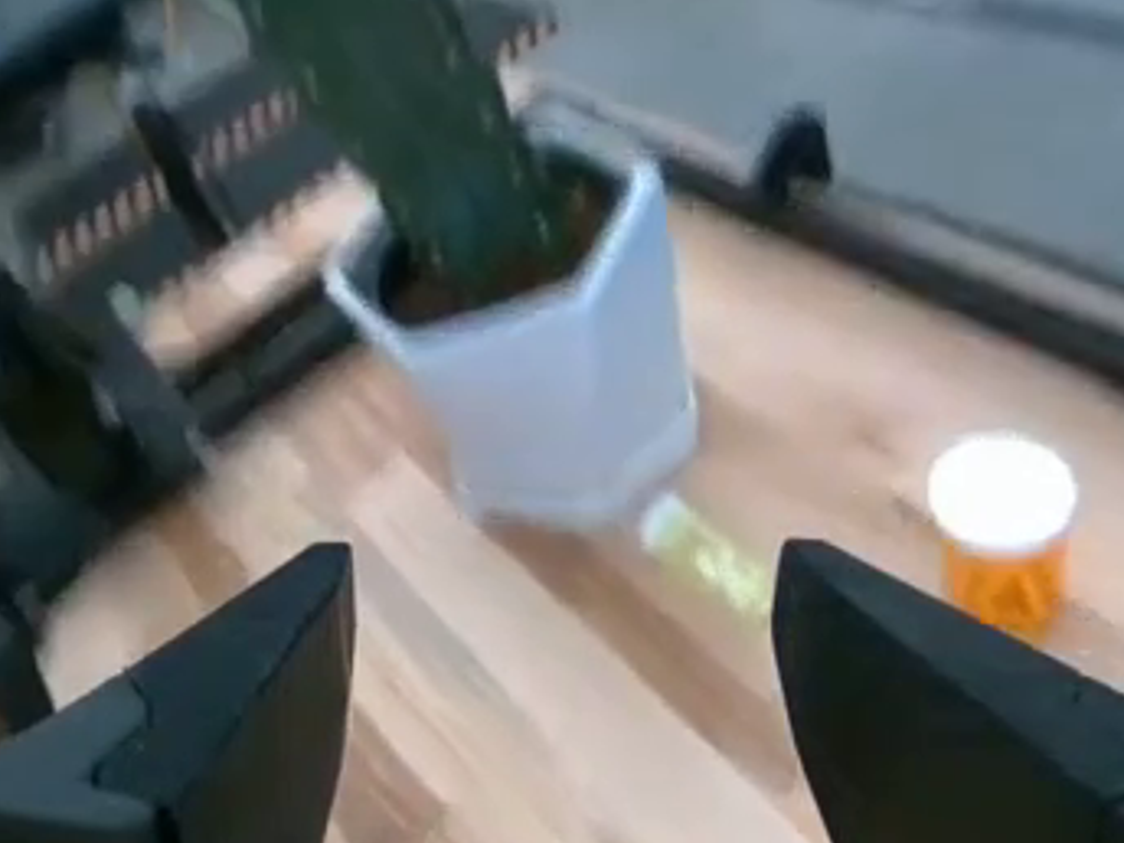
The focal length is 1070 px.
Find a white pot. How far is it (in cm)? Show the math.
Location: (540, 370)
Opposite edges: (436, 423), (673, 271)
Size in pixels = √((673 - 436)² + (423 - 271)²) = 282 px
Physical size ≈ 11.8 cm
Distance from the camera = focal length × physical size / size in pixels = 1070 × 11.8 / 282 = 44.8 cm
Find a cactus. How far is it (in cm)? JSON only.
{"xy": [364, 44], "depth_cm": 34.5}
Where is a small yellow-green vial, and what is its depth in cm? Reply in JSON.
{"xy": [717, 563], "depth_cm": 45.3}
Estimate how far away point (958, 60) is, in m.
2.145
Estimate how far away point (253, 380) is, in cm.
65.0
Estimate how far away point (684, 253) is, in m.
0.604
